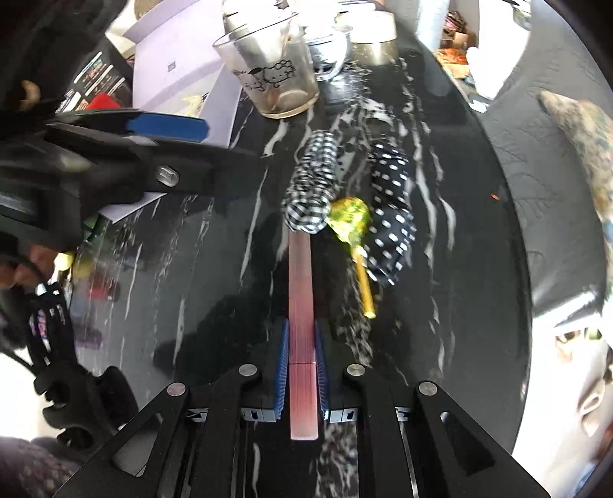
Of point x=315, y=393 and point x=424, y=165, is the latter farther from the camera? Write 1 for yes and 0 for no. 1
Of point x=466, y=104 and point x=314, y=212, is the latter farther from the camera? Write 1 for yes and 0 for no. 0
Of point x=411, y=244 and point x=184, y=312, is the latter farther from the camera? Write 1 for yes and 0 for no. 1
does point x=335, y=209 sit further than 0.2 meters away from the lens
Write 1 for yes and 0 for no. 0
